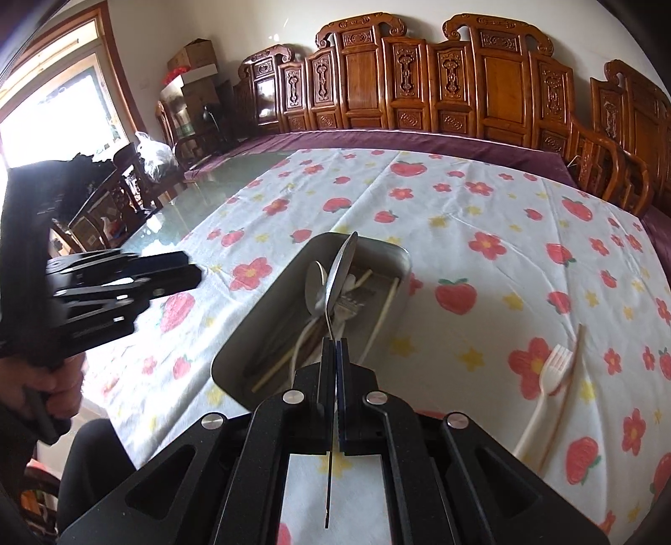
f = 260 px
1. Ranking the point at 467,289 and the point at 234,286 by distance from the camera, which comes out farther?
The point at 234,286.
2. Can you measure the point at 357,84 to the point at 467,289?
Roughly 130.0 centimeters.
3. How far does the camera sit from the point at 316,75?
Roughly 112.1 centimeters.
4. Not the pixel distance, the real one: how far is the point at 175,301 from the point at 189,441?
Roughly 38.2 centimeters.
